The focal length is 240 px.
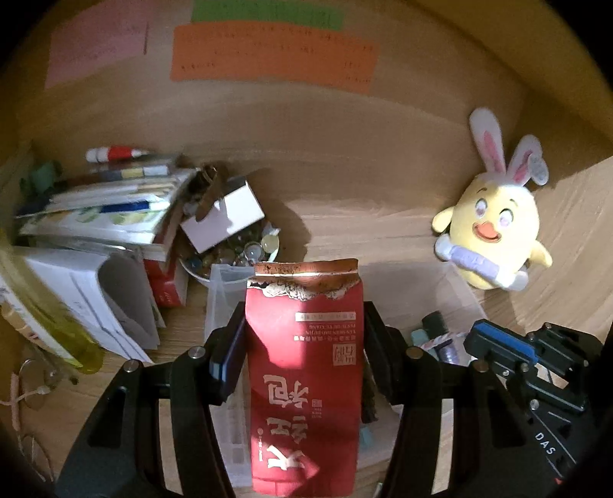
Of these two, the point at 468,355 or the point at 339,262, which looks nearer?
the point at 339,262

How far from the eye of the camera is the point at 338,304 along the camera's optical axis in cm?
10.1

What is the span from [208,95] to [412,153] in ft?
0.85

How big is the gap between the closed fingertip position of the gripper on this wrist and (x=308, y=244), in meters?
0.21

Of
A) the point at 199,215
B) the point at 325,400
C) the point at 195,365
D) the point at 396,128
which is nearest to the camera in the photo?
the point at 195,365

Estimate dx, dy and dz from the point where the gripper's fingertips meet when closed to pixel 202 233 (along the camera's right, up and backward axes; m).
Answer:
(-0.094, 0.047, -0.068)

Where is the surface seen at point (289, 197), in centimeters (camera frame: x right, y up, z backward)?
(-2.1, 6.2, -28.6)

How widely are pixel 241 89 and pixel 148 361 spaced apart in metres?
0.28

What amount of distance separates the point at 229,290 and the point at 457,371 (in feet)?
0.62

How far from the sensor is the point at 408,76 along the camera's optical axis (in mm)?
202

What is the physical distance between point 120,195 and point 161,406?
18.3cm

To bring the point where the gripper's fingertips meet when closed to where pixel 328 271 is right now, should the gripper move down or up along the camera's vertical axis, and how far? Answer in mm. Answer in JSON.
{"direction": "up", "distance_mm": 24}

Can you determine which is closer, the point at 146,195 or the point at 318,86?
the point at 146,195

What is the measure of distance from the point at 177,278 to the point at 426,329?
0.900 feet

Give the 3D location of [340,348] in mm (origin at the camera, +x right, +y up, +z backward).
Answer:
(15, -44, -96)

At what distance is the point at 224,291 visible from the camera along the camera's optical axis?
20.2 centimetres

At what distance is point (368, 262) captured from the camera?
13.22 inches

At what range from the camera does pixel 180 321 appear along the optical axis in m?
0.22

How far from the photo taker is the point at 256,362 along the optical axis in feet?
0.32

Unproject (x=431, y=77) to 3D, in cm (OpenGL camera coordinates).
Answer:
(15.5, 21.0, -20.4)

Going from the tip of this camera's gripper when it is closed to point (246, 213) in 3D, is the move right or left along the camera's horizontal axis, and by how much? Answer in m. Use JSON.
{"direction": "left", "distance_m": 0.053}

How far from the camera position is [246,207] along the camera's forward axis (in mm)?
201

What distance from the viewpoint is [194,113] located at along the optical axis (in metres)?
0.19

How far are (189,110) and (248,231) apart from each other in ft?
0.47

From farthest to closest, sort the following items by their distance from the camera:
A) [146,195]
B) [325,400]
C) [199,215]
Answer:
[199,215]
[146,195]
[325,400]

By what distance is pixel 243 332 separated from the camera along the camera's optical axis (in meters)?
0.10
